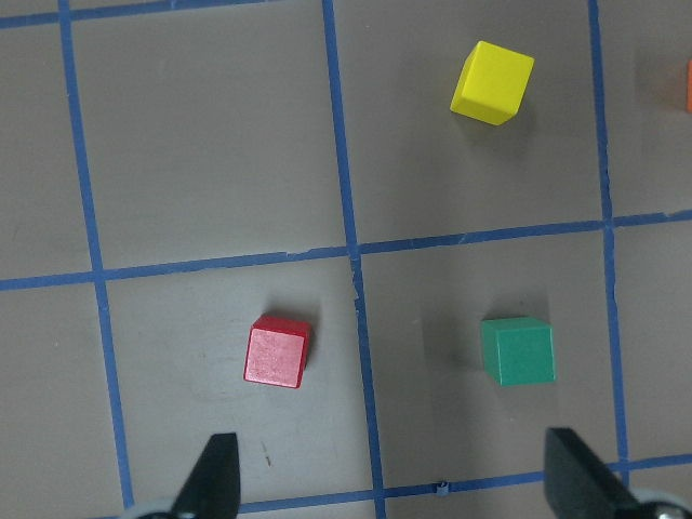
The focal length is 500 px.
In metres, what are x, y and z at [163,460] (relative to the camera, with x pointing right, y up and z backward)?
(-0.177, -0.190, -0.480)

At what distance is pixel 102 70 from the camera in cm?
45.5

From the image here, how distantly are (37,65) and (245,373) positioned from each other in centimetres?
33.7

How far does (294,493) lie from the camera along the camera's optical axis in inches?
19.07

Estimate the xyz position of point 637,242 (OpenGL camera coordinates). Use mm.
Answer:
(273, 18, -475)

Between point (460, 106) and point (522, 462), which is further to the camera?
point (522, 462)

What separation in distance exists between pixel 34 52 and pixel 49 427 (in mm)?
349

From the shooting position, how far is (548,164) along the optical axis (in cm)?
46.9

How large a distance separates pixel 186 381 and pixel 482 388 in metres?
0.28

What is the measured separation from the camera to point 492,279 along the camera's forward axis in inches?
18.68

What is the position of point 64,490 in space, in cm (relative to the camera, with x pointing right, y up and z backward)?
(-27.3, -22.0, -47.9)

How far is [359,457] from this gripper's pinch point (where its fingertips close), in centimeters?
34.9

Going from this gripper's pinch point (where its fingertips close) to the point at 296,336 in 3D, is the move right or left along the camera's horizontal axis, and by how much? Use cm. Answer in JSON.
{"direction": "left", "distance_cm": 5.7}

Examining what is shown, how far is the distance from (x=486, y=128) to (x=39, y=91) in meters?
0.41

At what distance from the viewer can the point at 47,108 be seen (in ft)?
1.50

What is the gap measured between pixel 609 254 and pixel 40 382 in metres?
0.55

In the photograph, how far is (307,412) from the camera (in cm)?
48.0

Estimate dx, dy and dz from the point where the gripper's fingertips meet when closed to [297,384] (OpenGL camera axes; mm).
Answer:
(-56, -47, -267)

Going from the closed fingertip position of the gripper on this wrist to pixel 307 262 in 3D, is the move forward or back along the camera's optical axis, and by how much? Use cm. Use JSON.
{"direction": "forward", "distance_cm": 31.1}

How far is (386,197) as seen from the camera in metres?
0.47

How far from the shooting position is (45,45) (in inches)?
17.81

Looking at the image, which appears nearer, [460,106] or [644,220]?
[460,106]

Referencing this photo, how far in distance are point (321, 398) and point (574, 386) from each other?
244mm

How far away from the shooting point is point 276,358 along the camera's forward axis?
0.43 m
